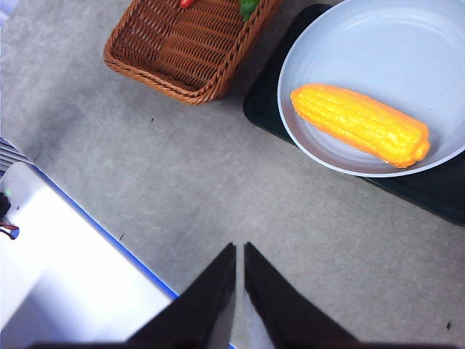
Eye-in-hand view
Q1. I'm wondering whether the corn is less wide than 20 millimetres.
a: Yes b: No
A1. b

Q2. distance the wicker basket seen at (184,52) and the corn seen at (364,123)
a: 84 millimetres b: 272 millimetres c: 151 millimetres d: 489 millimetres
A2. b

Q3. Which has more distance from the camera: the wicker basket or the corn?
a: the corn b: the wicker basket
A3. b

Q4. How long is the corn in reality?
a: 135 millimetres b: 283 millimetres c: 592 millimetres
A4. a

